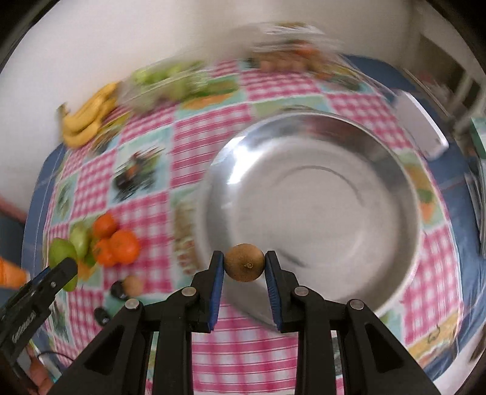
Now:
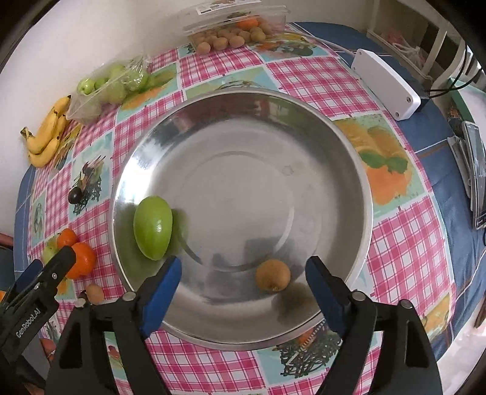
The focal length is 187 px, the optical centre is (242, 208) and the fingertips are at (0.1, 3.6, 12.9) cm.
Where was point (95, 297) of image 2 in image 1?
[136, 289]
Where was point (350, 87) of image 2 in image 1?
[392, 125]
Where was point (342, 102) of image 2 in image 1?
[386, 138]
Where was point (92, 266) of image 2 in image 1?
[135, 257]
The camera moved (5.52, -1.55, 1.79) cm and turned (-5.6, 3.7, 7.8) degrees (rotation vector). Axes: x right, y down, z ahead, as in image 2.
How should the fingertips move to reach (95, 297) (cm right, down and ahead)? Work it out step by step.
In image 1: (136, 289)
Lens distortion: too large to triangulate
Estimated depth ≈ 14.6 cm
Right of the camera ≈ -16.7 cm
Down from the camera ≈ 10.1 cm
Offset = (right, down, depth) − fingertips = (-16.7, 10.1, 14.6) − (0.1, 3.6, 12.9) = (-16.8, 6.5, 1.7) cm
Between the fingers? no
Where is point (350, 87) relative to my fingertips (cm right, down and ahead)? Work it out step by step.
In image 1: (392, 125)
Lens distortion: too large to triangulate
Estimated depth ≈ 18.0 cm
Right of the camera ≈ 14.6 cm
Down from the camera ≈ -16.3 cm
Offset = (right, down, depth) − fingertips = (14.6, -16.3, 18.0) − (0.1, 3.6, 12.9) = (14.5, -19.9, 5.1) cm
Between the fingers? no
